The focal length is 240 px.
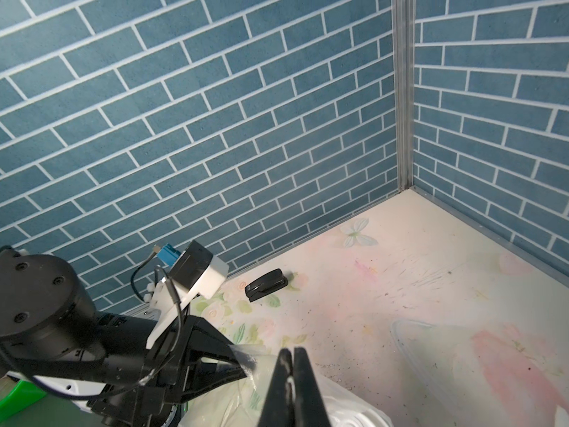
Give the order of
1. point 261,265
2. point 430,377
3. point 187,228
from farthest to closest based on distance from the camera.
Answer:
point 261,265 > point 187,228 > point 430,377

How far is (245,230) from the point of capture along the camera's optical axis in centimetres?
68.2

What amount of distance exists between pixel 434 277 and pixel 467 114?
0.318 m

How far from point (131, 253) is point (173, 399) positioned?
488 millimetres

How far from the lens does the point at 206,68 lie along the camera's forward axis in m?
0.472

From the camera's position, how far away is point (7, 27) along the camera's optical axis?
14.64 inches

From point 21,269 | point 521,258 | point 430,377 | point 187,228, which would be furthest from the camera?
point 187,228

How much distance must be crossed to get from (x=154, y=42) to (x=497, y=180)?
0.699m

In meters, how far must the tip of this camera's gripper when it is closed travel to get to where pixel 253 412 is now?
0.425

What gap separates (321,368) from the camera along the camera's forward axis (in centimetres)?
43.2

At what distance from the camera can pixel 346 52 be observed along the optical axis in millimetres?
538

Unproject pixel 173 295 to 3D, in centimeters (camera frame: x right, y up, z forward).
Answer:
(-9.5, -6.6, 20.5)

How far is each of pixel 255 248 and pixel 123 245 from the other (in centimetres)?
33.6

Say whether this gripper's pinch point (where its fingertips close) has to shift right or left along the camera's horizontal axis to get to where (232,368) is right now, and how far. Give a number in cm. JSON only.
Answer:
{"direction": "left", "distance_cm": 5.5}

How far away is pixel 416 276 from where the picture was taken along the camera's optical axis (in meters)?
0.508

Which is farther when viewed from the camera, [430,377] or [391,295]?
[391,295]

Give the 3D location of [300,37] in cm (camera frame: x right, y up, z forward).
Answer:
(3.3, 33.3, 49.7)

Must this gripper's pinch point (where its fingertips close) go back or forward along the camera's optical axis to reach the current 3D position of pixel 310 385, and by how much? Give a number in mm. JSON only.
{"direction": "back", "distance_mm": 22}

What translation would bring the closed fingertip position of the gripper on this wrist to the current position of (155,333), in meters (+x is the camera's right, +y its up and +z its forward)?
(-0.117, -0.047, 0.119)

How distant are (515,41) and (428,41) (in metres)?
0.173

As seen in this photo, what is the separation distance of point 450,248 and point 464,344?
0.202 m

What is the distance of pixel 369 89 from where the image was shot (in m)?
0.593

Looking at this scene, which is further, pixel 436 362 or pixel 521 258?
pixel 521 258

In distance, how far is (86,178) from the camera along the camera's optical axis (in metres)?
0.497

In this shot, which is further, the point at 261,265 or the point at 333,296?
the point at 261,265

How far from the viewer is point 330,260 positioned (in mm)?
611

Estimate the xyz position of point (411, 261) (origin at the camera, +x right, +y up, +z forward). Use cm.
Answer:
(28.9, -10.1, 53.7)
